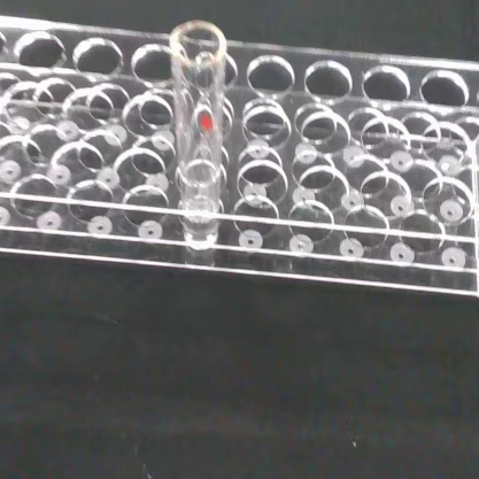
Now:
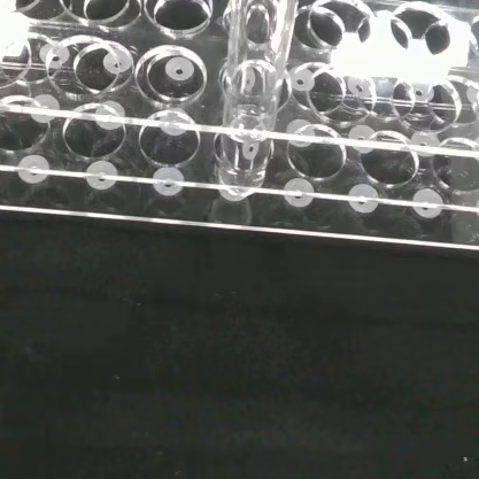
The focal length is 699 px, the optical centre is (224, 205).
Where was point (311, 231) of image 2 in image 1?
[259, 271]
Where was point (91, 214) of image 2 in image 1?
[92, 257]
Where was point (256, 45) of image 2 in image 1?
[197, 153]
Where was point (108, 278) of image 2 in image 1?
[102, 306]
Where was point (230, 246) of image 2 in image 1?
[196, 282]
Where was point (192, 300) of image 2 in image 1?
[165, 324]
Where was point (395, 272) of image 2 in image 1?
[323, 304]
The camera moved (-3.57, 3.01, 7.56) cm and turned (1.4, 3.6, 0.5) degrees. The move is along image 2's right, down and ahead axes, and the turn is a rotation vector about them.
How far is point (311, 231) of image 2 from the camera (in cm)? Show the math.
In image 1: (259, 271)
Lens distortion: small
Corrected for the turn = (259, 271) rotated by (-1.4, -3.6, -0.5) degrees = (216, 288)
Parallax in x = 216 - 311 = -95 px
Pixels from centre = 216 - 224 = -8 px
Depth = (focal length * move right - pixels from centre * move ahead) / parallax = (699 * (-3.57) - (-8) * 7.56) / (-95) = (-2495.43 - (-60.48)) / (-95) = -2434.95 / (-95) = 25.6 cm
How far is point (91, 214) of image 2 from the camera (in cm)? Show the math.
In image 1: (92, 257)
Lens distortion: small
Corrected for the turn = (92, 257) rotated by (-1.4, -3.6, -0.5) degrees = (46, 276)
Parallax in y = 276 - 214 = 62 px
Pixels from centre = 276 - 205 = 71 px
Depth = (focal length * move down - pixels from centre * move ahead) / parallax = (699 * 3.01 - 71 * 7.56) / 62 = (2103.99 - 536.76) / 62 = 1567.23 / 62 = 25.3 cm
